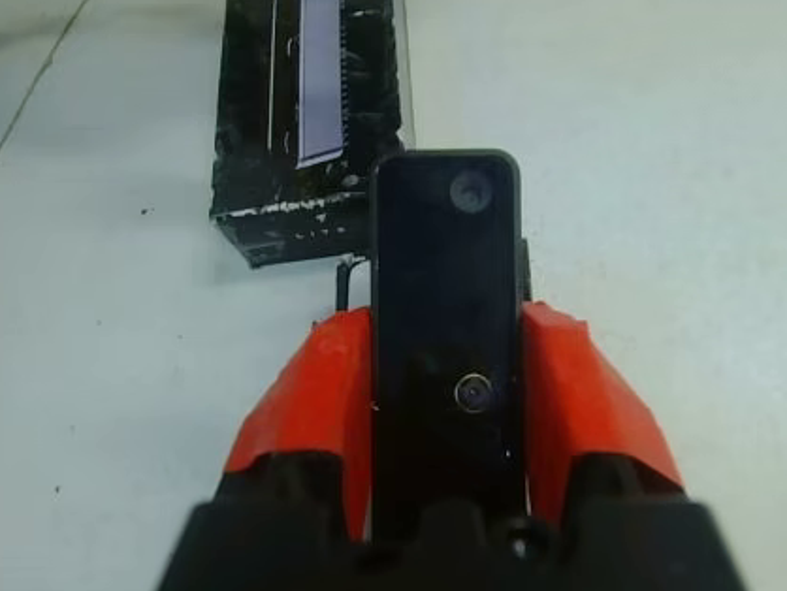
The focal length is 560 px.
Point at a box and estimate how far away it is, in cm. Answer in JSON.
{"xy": [315, 57], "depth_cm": 15.7}
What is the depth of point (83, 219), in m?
0.18
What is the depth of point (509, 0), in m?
0.19
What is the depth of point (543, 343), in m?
0.10
